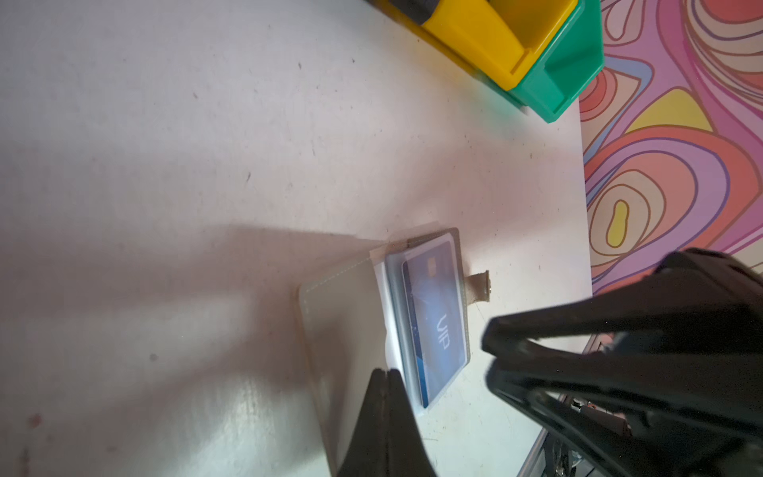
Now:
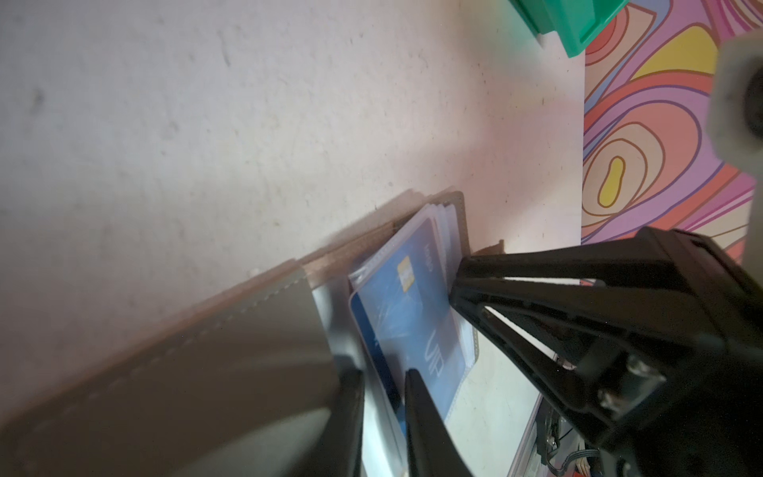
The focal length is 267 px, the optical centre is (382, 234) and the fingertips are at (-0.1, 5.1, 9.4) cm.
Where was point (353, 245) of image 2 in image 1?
[385, 248]
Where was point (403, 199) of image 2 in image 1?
[407, 227]
